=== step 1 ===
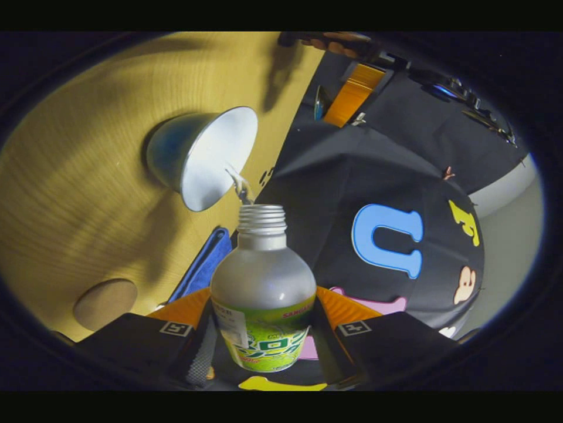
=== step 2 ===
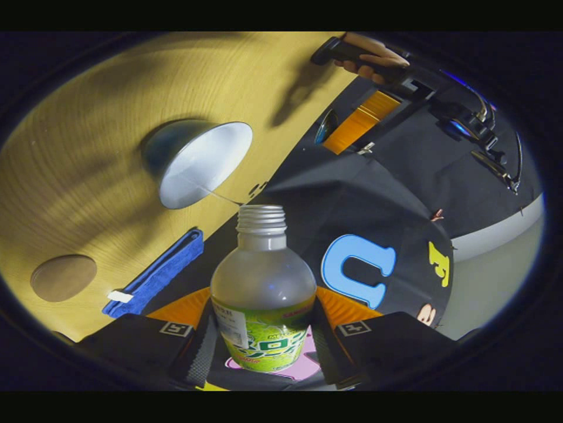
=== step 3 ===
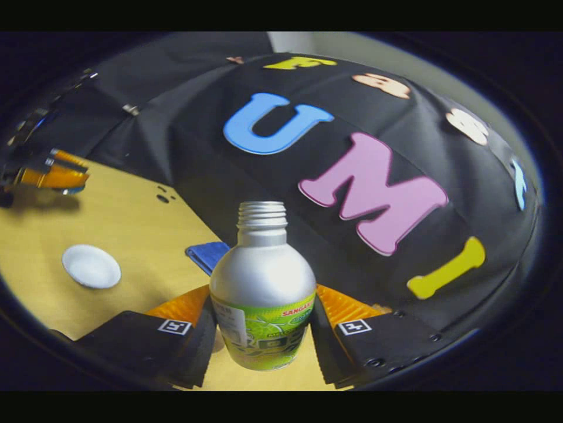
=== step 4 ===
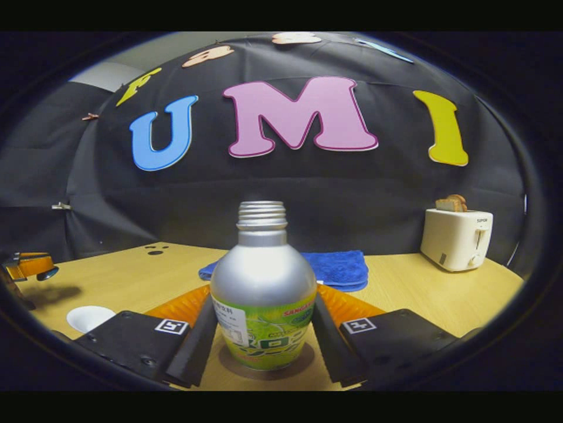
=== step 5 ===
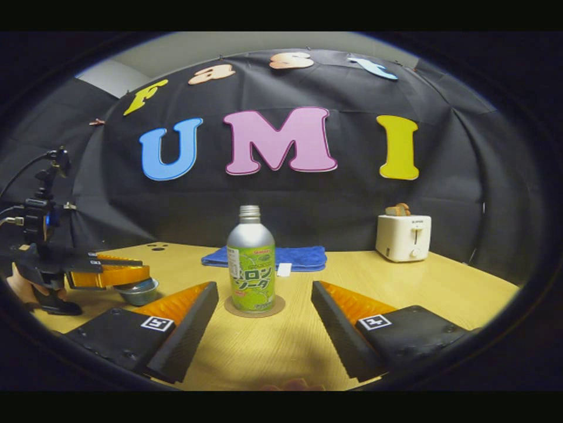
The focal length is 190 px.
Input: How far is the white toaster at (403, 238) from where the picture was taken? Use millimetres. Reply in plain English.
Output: The image puts the white toaster at (403, 238) at a depth of 415 mm.
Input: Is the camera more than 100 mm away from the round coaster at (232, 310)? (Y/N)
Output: Y
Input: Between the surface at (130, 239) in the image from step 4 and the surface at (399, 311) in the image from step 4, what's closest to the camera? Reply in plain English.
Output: Looking at the surface at (130, 239) in the image from step 4 and the surface at (399, 311) in the image from step 4, the camera sits closer to the surface at (399, 311) in the image from step 4.
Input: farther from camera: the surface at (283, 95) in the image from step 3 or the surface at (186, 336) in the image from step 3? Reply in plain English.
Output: Out of the surface at (283, 95) in the image from step 3 and the surface at (186, 336) in the image from step 3, the one further from the camera is the surface at (283, 95) in the image from step 3.
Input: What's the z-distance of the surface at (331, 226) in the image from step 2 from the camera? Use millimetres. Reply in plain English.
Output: The estimated depth of the surface at (331, 226) in the image from step 2 from the camera is 595 mm.
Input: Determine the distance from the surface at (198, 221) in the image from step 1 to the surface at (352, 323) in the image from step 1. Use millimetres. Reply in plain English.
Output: Between the surface at (198, 221) in the image from step 1 and the surface at (352, 323) in the image from step 1, the distance is 258 mm.
